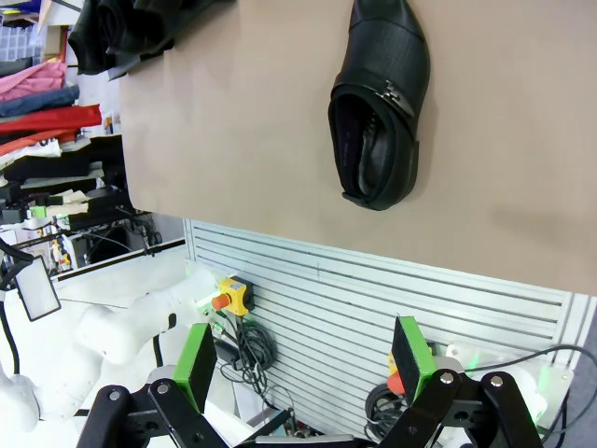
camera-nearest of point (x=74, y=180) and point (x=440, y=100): point (x=440, y=100)
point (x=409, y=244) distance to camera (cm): 41
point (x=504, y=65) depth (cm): 28
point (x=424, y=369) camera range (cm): 10
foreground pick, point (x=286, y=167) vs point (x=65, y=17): point (x=286, y=167)
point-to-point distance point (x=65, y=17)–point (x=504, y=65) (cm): 446
